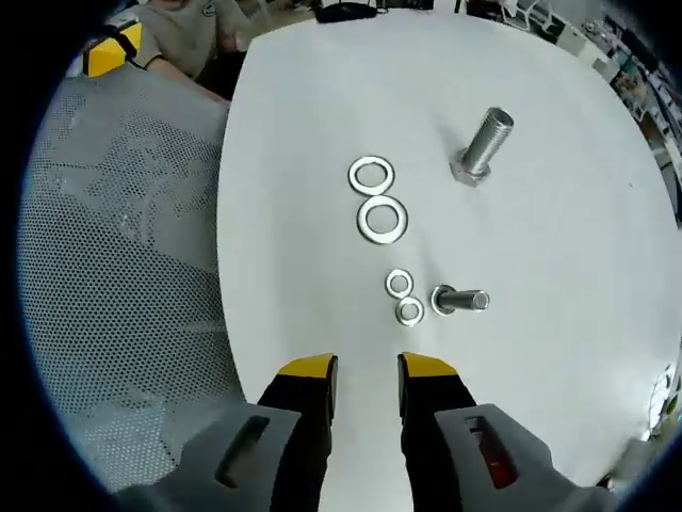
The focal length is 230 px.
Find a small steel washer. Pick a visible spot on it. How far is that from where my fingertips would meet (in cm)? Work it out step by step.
Where the fingertips would meet: pixel (376, 348), depth ≈ 12.8 cm
Small steel washer: pixel (399, 272), depth ≈ 14.8 cm
Ahead = object depth − fingertip depth = 14.8 − 12.8 = 2.0 cm
Right of the fingertips ≈ 1.6 cm
Down from the fingertips ≈ -4.4 cm
Distance = √(ahead² + right² + down²) = √(2.0² + 1.6² + (-4.4)²) = 5.1 cm
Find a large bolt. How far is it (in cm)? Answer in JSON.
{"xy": [470, 165], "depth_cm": 14.1}
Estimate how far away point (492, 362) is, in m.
0.131
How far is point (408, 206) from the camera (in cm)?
15.7
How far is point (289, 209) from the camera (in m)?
0.164
